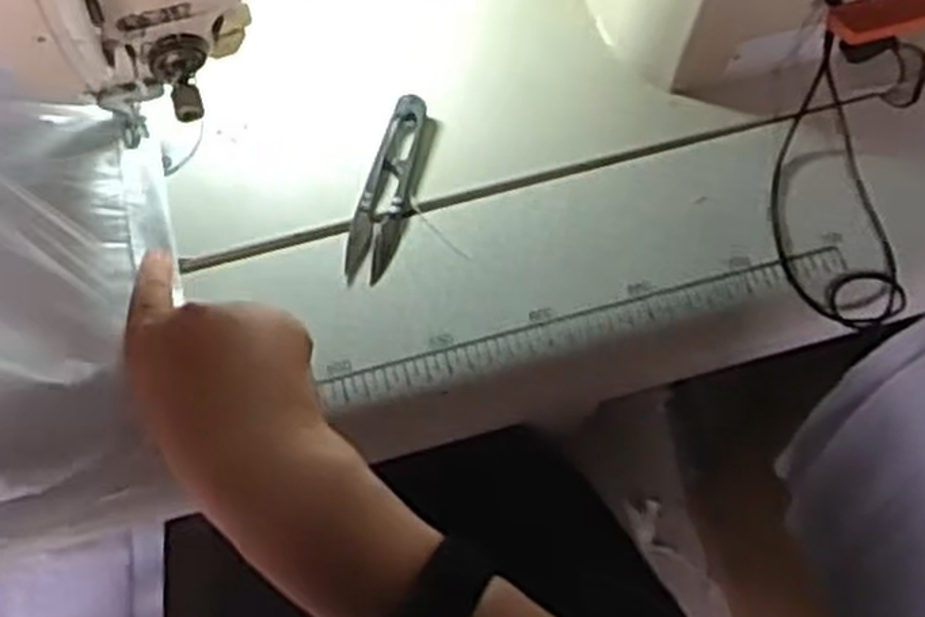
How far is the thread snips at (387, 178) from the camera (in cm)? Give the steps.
Opposite edges: (418, 97), (351, 286)
Physical size ≈ 10.3 cm
Apparent size = √((418 - 351)² + (286 - 97)²) = 201 px
Focal length ≈ 1060 px
Distance from the camera = focal length · physical size / apparent size = 1060 · 10.3 / 201 = 54.3 cm
